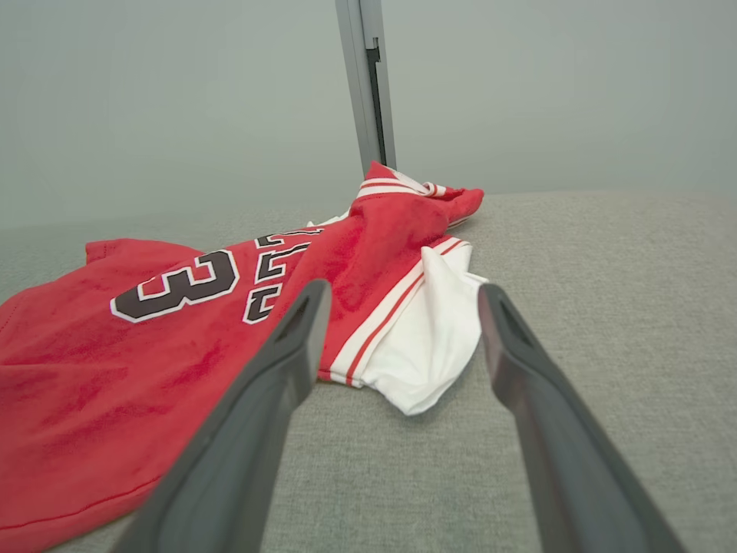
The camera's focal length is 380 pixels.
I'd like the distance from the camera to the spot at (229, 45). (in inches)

24.0 in.

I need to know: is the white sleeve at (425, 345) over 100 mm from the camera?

Yes.

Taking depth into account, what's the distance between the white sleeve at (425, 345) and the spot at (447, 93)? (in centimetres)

51.0 cm.

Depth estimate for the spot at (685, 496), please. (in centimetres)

13.8 cm.

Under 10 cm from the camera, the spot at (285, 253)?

No.

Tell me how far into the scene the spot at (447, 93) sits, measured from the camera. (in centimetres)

58.9 cm.

